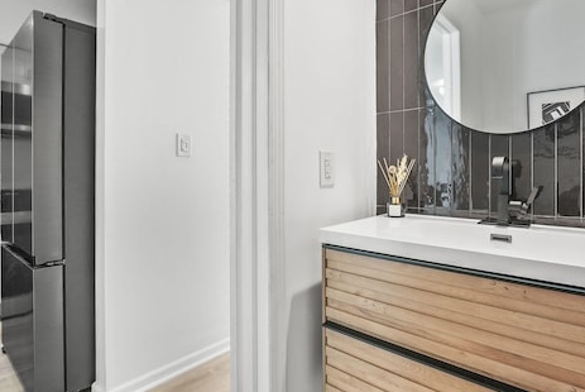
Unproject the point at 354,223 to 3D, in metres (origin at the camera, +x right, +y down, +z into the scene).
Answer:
(0.25, 0.10, 1.40)

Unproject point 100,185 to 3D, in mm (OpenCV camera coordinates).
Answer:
(-946, -61, 1925)

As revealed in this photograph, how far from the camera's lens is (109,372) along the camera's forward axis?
1.95 meters

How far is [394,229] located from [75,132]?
66.6 inches

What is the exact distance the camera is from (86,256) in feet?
6.74

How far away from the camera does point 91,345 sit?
6.82ft

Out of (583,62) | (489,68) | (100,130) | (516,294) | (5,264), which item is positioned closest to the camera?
(516,294)

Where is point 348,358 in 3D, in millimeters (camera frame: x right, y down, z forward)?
(193, 539, 1227)

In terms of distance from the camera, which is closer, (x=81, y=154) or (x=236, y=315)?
(x=236, y=315)

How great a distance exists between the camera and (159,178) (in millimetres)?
2115

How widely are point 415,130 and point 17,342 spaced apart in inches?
93.5

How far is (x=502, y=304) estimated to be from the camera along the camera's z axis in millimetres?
850

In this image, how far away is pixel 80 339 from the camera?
6.68ft

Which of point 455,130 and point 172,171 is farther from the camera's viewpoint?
point 172,171

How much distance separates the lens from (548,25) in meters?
1.18

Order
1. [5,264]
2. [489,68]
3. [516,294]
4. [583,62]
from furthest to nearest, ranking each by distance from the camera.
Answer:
[5,264] > [489,68] > [583,62] > [516,294]

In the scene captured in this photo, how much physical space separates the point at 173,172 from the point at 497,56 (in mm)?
1761

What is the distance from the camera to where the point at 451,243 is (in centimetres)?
98

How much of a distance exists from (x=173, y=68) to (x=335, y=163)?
1225 millimetres

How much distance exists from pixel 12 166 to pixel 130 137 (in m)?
0.75

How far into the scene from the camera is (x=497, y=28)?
1.30 meters

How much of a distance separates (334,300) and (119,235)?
4.11 ft
